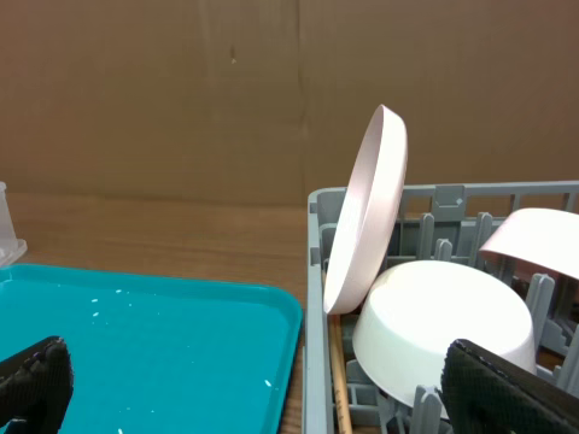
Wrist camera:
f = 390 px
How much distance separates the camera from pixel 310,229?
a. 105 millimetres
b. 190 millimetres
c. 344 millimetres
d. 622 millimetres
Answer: c
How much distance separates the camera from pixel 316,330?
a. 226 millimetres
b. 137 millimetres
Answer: a
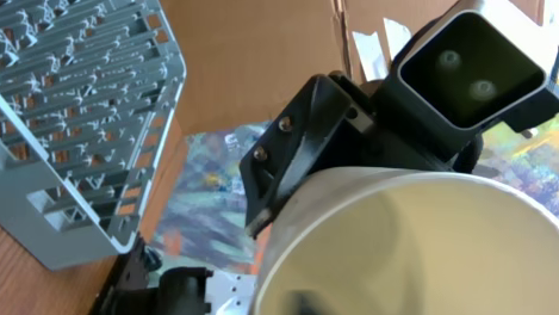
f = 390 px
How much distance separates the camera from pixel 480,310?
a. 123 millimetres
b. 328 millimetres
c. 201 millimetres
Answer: a
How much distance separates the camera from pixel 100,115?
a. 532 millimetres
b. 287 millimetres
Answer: a
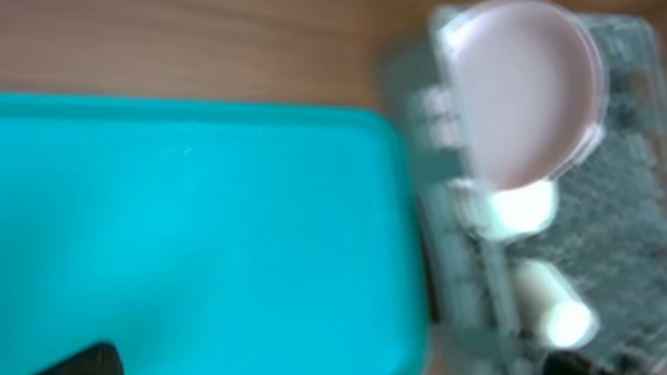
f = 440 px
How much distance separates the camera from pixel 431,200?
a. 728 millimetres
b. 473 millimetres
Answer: b
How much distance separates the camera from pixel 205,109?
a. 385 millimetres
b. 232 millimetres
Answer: a
